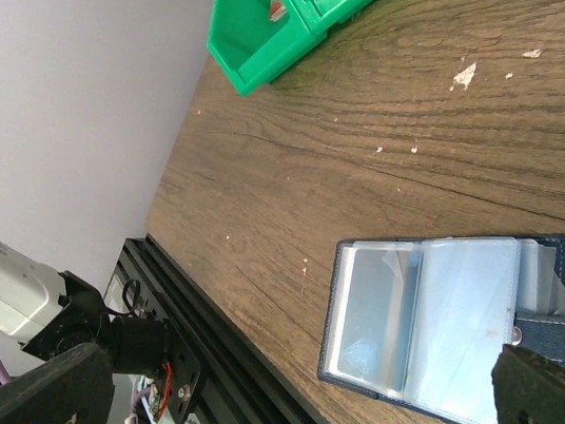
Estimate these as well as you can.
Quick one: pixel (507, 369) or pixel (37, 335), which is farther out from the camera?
pixel (37, 335)

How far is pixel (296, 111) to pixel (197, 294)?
around 9 inches

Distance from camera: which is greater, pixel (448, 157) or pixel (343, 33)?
pixel (343, 33)

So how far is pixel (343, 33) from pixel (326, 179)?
around 6 inches

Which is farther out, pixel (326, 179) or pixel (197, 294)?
pixel (197, 294)

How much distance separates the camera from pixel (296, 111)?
around 17 inches

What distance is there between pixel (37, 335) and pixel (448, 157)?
around 15 inches

